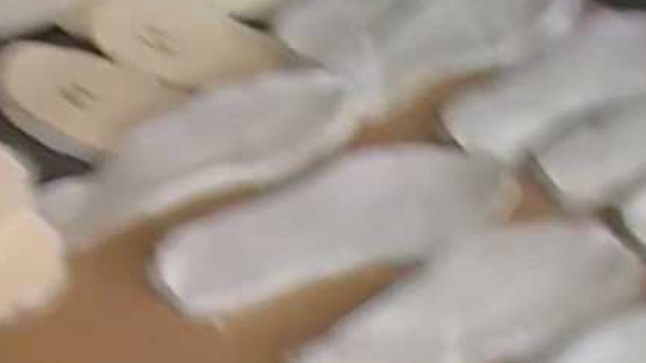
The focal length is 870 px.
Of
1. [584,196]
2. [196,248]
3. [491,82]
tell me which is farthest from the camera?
[491,82]

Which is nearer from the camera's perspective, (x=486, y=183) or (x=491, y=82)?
(x=486, y=183)

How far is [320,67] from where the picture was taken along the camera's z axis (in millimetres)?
760

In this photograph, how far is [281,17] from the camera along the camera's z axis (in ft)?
2.65

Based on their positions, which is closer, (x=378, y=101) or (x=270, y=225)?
(x=270, y=225)

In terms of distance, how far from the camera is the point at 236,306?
0.61 metres

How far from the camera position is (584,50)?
799 mm

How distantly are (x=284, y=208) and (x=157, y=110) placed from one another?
0.484 ft

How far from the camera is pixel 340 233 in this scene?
0.65m

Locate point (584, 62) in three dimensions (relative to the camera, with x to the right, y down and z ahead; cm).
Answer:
(23.5, -10.6, 78.9)

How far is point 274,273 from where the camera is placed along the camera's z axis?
625 millimetres

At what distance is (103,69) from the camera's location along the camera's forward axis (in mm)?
761

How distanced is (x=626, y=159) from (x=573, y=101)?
0.07m

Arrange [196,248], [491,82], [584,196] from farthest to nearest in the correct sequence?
[491,82], [584,196], [196,248]

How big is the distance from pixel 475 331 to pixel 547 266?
8.4cm

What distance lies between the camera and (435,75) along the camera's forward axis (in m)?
0.77

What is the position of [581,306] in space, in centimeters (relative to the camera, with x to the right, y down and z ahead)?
(18.8, 9.1, 63.0)

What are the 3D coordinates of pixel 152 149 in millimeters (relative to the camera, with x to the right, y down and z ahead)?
(-134, -25, 692)

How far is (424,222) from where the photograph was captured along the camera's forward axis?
66.0 cm

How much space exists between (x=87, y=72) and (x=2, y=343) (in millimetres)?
263

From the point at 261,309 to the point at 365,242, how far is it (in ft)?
0.31

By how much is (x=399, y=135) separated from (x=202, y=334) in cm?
25.0
